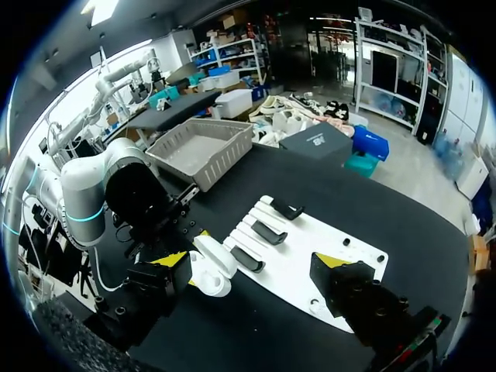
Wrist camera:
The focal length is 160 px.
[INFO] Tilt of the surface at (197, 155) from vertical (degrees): 89
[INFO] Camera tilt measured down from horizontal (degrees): 46
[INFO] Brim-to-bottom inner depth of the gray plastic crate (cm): 8.0
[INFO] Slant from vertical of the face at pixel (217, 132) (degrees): 7
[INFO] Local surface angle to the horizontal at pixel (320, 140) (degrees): 6
